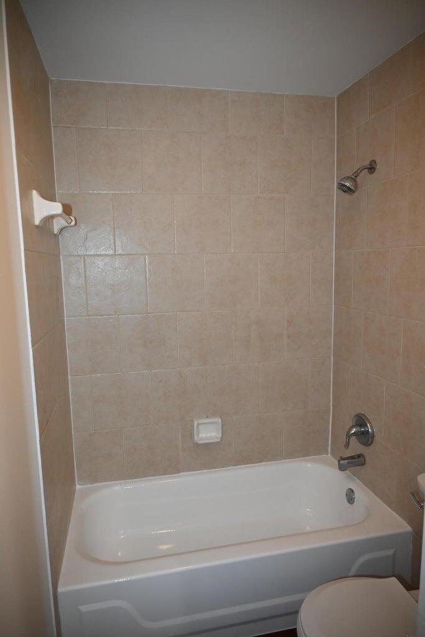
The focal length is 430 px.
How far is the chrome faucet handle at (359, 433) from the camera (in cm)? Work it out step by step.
Opposite edges: (362, 413), (362, 446)
True span ~ 17.1 cm
Span in the image = 446 - 413 = 33 px
Depth = focal length * true span / span in the image = 430 * 17.1 / 33 = 222.8 cm
